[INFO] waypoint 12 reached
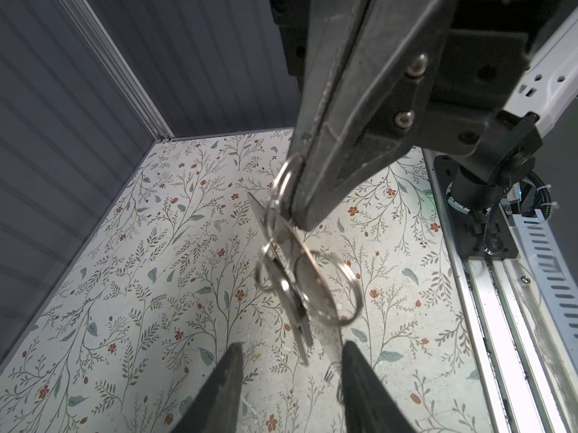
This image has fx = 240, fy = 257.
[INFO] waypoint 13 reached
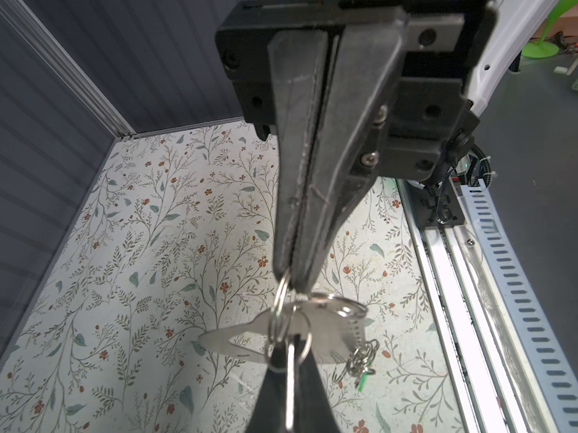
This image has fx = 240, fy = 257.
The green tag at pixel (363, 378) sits 31 cm from the camera.
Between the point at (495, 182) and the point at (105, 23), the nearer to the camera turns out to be the point at (495, 182).
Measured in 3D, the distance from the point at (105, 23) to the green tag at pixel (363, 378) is 79 cm.
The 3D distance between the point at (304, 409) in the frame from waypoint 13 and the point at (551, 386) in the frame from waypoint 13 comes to 39 cm.
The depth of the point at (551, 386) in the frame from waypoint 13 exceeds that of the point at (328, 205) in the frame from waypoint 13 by 21 cm.
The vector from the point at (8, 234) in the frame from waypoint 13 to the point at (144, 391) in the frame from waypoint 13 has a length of 41 cm.
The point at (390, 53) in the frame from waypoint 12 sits 7 cm from the camera.
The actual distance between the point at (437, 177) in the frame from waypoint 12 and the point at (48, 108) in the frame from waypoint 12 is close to 78 cm.
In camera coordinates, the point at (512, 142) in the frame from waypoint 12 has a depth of 27 cm.
